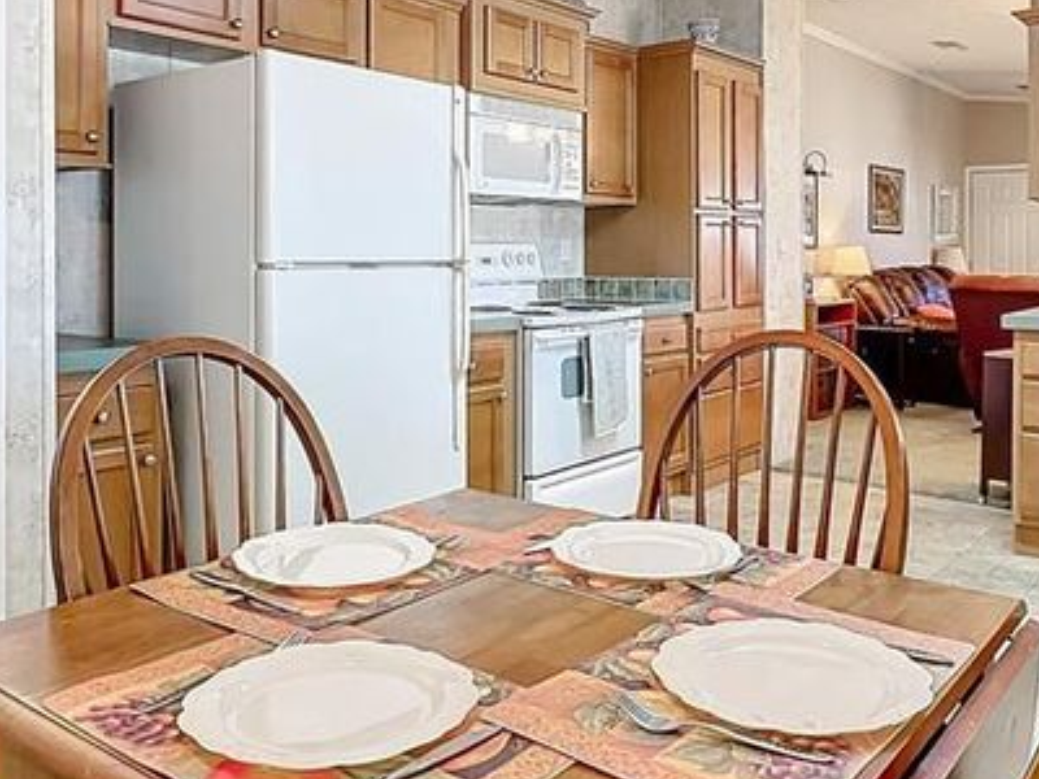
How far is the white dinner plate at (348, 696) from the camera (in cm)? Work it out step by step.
Edges: (178, 711), (484, 696)
True size ≈ 28.5 cm
Apparent size = √((484 - 178)² + (711 - 696)²) = 306 px
Focal length ≈ 1090 px
Distance = focal length × true size / apparent size = 1090 × 28.5 / 306 = 101.5 cm
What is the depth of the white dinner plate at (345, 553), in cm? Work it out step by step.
Edges: (232, 567), (436, 547)
True size ≈ 27.3 cm
Apparent size = √((436 - 232)² + (567 - 547)²) = 205 px
Distance = focal length × true size / apparent size = 1090 × 27.3 / 205 = 145.2 cm
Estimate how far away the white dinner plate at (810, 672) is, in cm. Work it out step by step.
Edges: (650, 663), (934, 695)
True size ≈ 28.4 cm
Apparent size = √((934 - 650)² + (695 - 663)²) = 286 px
Distance = focal length × true size / apparent size = 1090 × 28.4 / 286 = 108.2 cm
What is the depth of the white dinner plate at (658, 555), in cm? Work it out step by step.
Edges: (550, 550), (742, 550)
True size ≈ 26.3 cm
Apparent size = 742 - 550 = 192 px
Distance = focal length × true size / apparent size = 1090 × 26.3 / 192 = 149.3 cm
